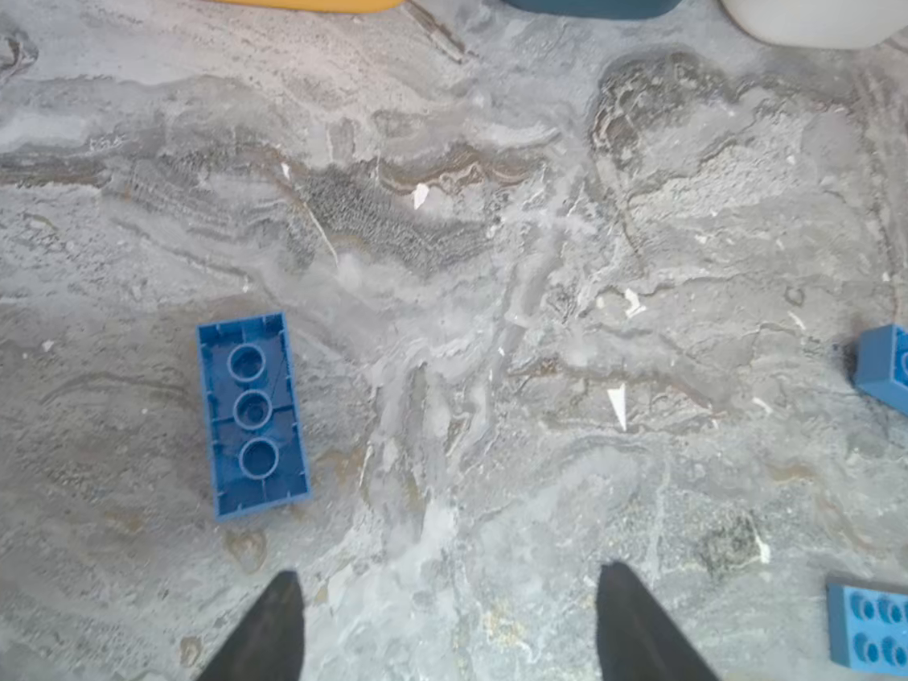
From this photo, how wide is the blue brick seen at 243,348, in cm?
~3.1 centimeters
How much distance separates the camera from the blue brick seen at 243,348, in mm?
~197 millimeters
